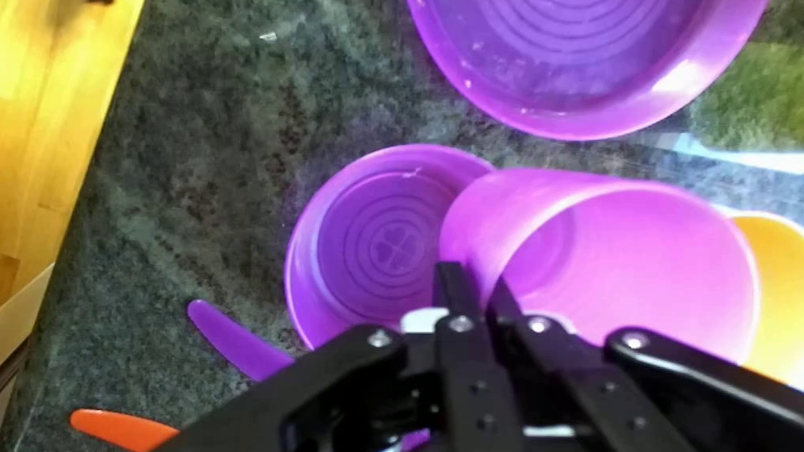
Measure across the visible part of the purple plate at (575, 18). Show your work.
Physical span: about 15.8 cm
Edge pixels: (426, 47), (741, 47)
Span in the image = 741 - 426 = 315 px
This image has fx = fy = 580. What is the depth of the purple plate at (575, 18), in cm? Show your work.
Depth = focal length * physical span / span in the image = 580 * 15.8 / 315 = 29.1 cm
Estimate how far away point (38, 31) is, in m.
1.06
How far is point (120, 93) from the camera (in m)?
0.27
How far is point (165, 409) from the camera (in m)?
0.32
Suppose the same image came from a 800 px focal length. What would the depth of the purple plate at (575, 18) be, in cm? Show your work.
Depth = focal length * physical span / span in the image = 800 * 15.8 / 315 = 40.1 cm
